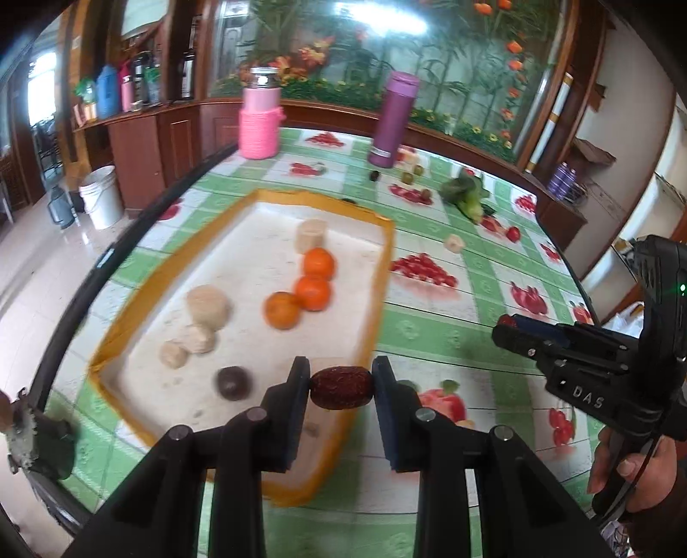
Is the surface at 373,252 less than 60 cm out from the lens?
yes

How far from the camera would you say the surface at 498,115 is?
99.8 cm

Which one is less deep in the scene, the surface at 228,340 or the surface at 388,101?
the surface at 228,340

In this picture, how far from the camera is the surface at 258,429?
7.1 cm

